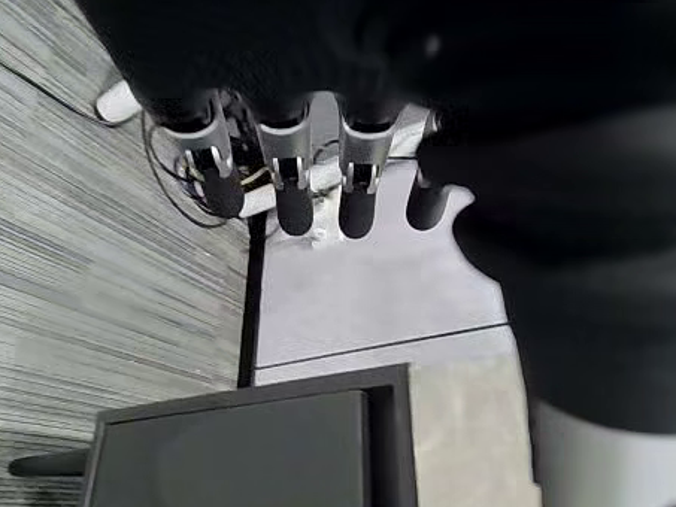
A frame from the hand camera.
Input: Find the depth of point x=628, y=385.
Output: 7.8 centimeters.
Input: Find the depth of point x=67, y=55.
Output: 87.1 centimeters.
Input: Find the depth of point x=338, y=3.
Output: 5.5 centimeters.
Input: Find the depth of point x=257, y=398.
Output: 42.8 centimeters.
